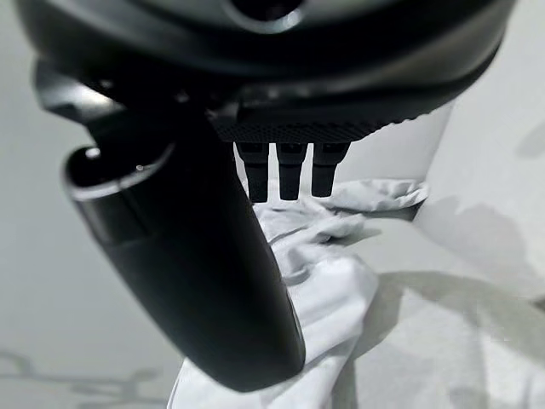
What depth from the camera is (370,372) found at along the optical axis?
8.13 inches

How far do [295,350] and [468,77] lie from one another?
95 millimetres

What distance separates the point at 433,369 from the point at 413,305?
0.065 m

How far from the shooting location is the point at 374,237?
402mm

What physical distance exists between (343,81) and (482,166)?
51.1 cm

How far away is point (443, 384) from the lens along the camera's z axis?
0.199 m

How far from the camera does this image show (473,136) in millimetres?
462

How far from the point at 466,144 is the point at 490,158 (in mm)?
73

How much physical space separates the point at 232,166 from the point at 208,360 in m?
0.056

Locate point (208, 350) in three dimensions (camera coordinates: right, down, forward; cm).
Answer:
(-1.8, 3.8, 7.2)

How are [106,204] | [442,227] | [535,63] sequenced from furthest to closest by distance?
[442,227]
[535,63]
[106,204]

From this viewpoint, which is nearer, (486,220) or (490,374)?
(490,374)

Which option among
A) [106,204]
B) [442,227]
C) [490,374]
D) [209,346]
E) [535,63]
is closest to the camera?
[106,204]

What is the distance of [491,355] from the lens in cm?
21.5

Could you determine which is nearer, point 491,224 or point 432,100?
point 432,100

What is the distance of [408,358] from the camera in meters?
0.217

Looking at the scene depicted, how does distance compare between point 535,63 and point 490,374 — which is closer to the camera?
point 490,374

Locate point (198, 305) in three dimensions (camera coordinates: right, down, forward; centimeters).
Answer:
(-1.8, 2.2, 6.2)

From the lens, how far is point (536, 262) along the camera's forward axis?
1.047 feet

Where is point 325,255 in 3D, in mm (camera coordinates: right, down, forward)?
(54, 42, 258)

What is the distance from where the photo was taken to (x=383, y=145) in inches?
23.22

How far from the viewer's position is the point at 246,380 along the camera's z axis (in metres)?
0.084

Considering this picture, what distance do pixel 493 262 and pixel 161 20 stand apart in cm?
50.1
